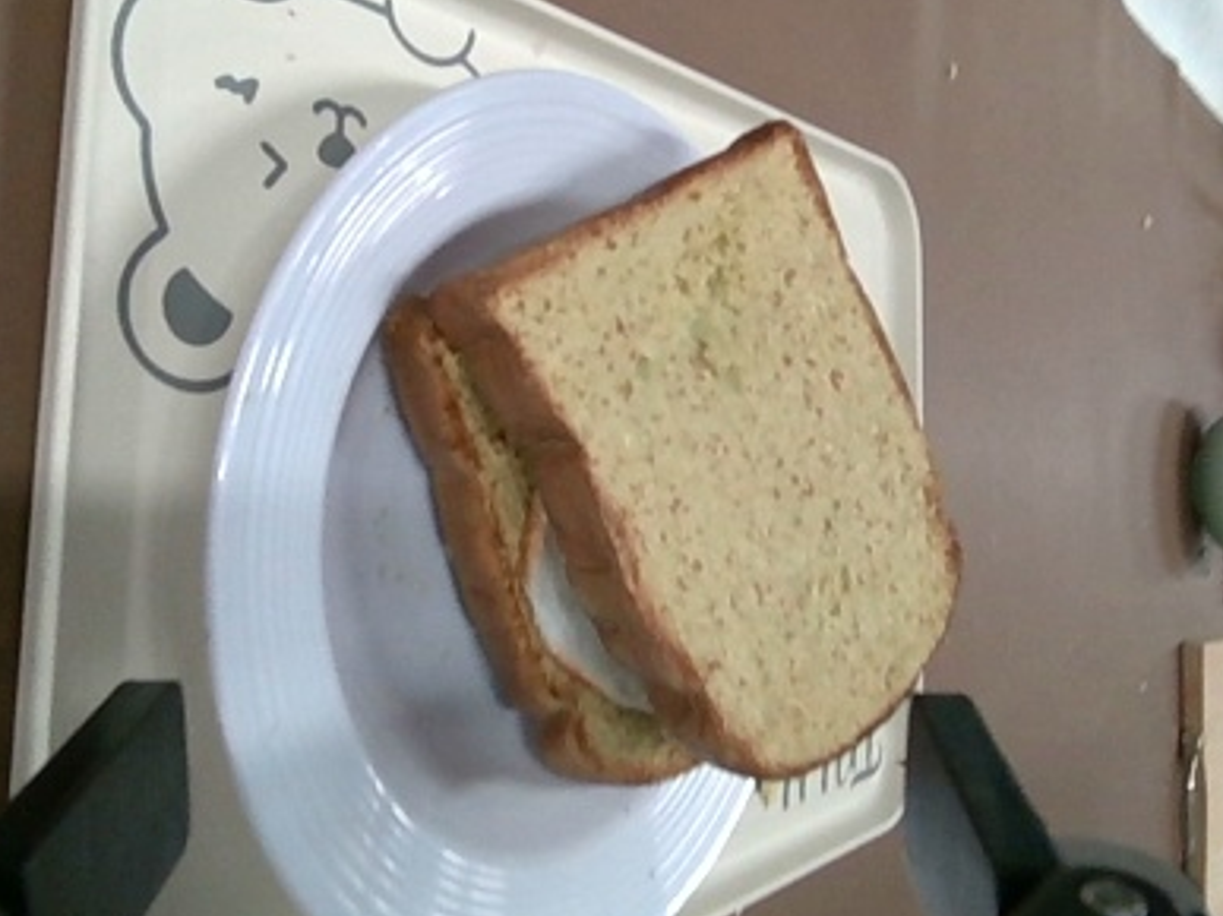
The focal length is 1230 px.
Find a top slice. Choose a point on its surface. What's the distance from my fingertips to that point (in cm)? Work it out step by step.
Where the fingertips would meet: at (549, 758), depth ≈ 16.4 cm
Top slice: at (684, 361), depth ≈ 28.5 cm
Forward = object depth - fingertip depth = 28.5 - 16.4 = 12.1 cm
Right of the fingertips ≈ 2.4 cm
Down from the fingertips ≈ -4.7 cm
Distance = √(forward² + right² + down²) = √(12.1² + 2.4² + (-4.7)²) = 13.2 cm
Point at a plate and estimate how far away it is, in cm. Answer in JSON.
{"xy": [485, 882], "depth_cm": 28.2}
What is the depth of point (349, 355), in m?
0.248
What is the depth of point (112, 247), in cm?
24.6
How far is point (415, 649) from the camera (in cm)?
29.8
